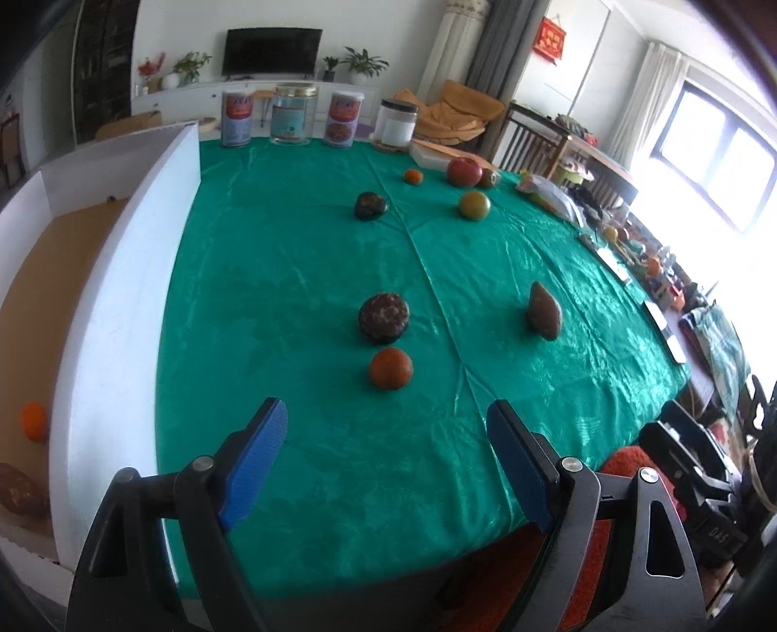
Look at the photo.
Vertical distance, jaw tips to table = 80 mm
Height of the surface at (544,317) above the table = 25 mm
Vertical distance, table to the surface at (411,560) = 0 mm
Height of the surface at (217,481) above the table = 115 mm
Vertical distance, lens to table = 199 mm
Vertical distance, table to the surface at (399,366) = 23 mm
